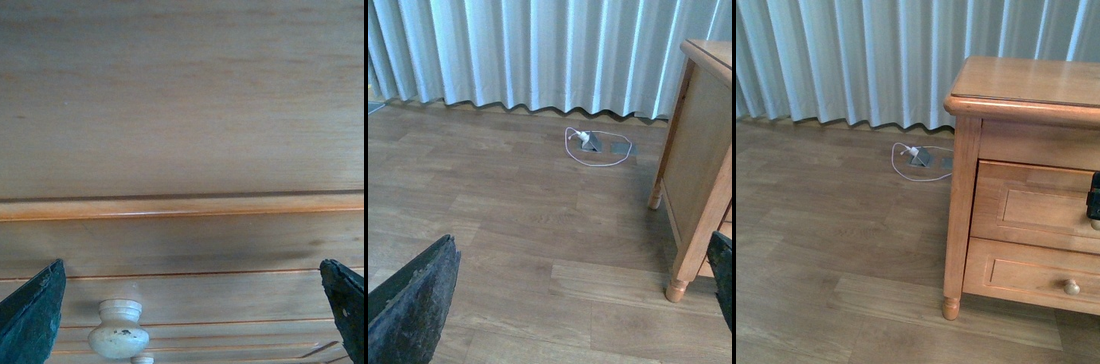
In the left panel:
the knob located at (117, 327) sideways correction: Left: 2.5 cm
